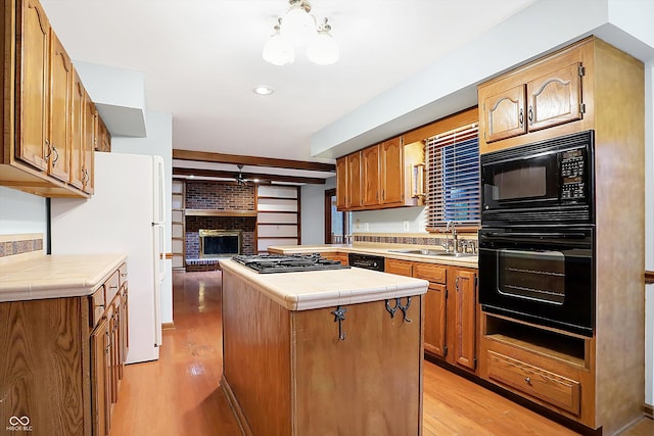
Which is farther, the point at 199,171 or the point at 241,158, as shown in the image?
the point at 199,171

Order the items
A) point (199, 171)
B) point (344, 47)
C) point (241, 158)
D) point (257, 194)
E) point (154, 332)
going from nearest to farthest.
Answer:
point (344, 47)
point (154, 332)
point (241, 158)
point (199, 171)
point (257, 194)

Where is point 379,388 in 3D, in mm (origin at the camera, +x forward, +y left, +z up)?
(1442, -207, -672)

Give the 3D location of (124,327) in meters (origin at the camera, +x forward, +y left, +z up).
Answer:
(2.55, 1.41, -0.76)

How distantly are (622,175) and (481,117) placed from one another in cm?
84

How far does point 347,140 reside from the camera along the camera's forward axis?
4.05 m

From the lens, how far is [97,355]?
1.54 metres

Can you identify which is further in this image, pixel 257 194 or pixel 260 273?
pixel 257 194

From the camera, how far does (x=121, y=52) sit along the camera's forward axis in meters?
2.58

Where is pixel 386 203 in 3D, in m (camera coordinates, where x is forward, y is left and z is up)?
(3.91, -0.64, 0.15)

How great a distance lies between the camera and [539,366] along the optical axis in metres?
2.08

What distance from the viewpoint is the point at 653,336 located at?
82.3 inches

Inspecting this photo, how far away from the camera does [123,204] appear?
291cm

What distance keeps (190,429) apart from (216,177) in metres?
6.41

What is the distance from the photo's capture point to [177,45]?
2.49m

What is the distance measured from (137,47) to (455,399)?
123 inches

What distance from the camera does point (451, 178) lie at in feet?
11.3

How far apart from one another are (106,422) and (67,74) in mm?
1886

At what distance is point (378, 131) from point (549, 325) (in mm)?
2313

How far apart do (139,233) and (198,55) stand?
145cm

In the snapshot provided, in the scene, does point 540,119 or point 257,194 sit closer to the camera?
point 540,119

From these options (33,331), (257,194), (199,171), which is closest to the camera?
(33,331)

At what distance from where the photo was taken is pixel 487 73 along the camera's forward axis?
2320 mm
